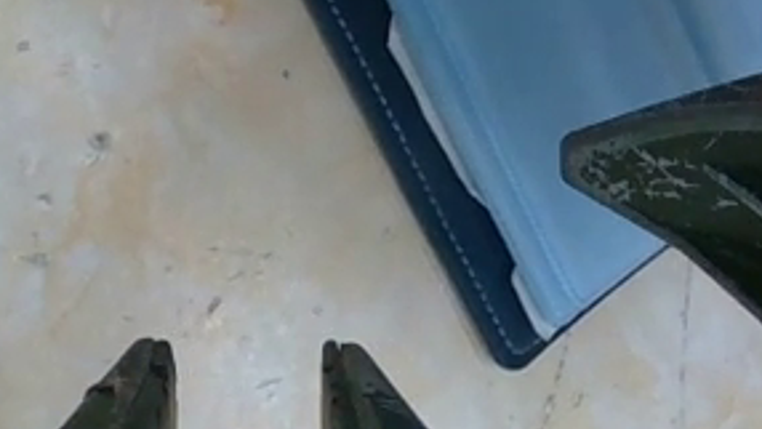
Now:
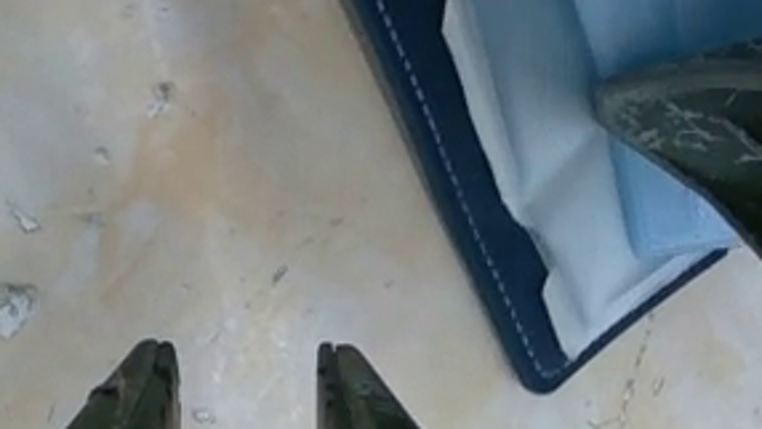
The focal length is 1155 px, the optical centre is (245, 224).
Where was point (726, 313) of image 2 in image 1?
[640, 329]
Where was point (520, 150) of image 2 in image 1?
moved
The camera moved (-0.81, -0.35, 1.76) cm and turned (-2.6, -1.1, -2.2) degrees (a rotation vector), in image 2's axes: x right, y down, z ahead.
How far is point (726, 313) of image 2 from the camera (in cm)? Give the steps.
In image 1: (640, 329)
Lens distortion: small
With the camera's turn undone = (640, 329) rotated by (2.6, 1.1, 2.2) degrees = (660, 292)
Disparity in x = 660 − 726 = -66 px
Pixels from centre = 660 − 245 = 415 px
Depth = (focal length × move right − pixels from centre × move ahead) / disparity = (1155 × (-0.81) − 415 × 1.76) / (-66) = (-935.55 − 730.4) / (-66) = -1665.95 / (-66) = 25.2 cm
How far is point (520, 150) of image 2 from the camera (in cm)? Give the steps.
In image 1: it moved, so can't triangulate
Depth ≈ 21.7 cm
